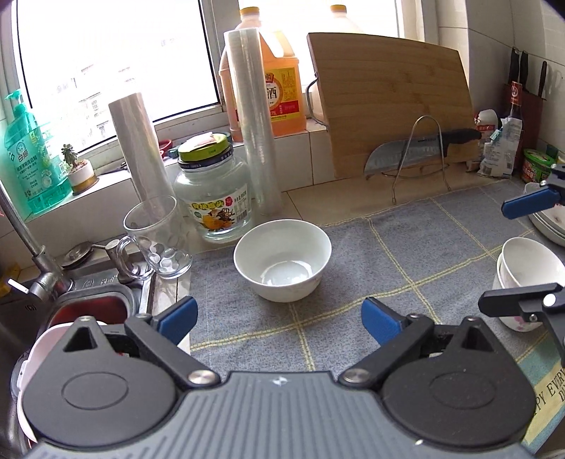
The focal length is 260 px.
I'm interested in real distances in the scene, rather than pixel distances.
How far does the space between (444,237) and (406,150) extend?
155mm

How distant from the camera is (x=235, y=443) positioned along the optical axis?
0.116ft

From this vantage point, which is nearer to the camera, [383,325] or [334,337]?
[383,325]

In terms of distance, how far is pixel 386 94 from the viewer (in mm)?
368

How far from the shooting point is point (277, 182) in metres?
0.42

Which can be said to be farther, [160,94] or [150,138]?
[160,94]

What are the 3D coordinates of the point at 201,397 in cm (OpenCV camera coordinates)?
(-1.7, 3.5, 4.8)

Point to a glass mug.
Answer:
[155, 240]

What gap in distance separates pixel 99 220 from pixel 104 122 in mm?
228

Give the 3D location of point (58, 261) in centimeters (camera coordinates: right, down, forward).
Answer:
(-47.3, 5.1, 41.4)

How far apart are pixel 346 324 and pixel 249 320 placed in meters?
0.11

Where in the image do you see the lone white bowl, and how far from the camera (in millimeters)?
[283, 260], 336 millimeters

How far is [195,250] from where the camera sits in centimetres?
39.2

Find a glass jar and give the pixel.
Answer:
(212, 198)

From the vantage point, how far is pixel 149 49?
1.282 ft

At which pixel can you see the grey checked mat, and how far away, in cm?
(353, 254), 33.3 cm

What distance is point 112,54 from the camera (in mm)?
370

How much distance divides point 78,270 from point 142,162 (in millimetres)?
253

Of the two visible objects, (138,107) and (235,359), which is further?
(138,107)

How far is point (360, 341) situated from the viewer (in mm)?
241

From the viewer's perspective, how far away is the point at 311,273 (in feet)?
1.03
